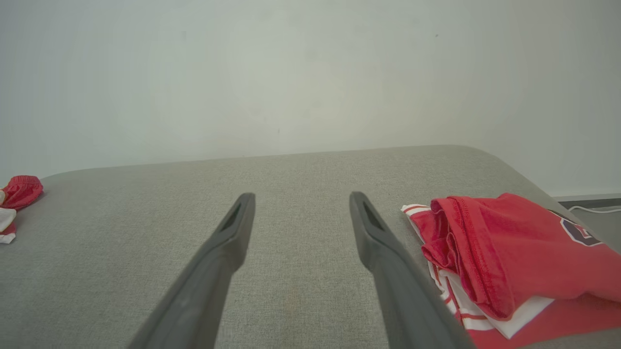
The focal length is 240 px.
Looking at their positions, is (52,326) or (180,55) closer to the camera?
(52,326)

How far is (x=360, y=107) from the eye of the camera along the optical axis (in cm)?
58.4

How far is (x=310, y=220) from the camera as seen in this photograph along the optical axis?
30.8 cm

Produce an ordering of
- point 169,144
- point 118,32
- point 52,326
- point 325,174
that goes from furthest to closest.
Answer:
1. point 169,144
2. point 118,32
3. point 325,174
4. point 52,326

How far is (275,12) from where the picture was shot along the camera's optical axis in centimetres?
49.3

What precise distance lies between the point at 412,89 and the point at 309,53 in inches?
9.97

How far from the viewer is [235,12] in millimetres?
496

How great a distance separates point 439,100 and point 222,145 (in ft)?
1.840

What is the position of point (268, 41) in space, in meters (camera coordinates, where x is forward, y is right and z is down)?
(0.521, -0.089, -0.290)

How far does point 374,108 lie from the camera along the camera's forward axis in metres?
0.584

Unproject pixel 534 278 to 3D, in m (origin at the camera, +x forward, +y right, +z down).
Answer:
(0.186, 0.184, 0.086)

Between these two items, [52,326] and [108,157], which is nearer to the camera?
[52,326]

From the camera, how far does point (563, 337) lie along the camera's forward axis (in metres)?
0.179

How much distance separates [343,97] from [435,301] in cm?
55.9

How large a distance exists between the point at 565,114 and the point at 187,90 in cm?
93.8

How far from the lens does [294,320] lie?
0.213m

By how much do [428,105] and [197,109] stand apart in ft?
1.876

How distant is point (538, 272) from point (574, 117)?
0.643 meters

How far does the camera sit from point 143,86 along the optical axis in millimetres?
577

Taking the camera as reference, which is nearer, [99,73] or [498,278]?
[498,278]

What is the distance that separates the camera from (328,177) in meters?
0.393

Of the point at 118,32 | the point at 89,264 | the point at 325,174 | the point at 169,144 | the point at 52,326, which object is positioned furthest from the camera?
the point at 169,144

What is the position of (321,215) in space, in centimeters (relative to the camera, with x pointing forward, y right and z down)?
(31.3, 1.6, 5.6)
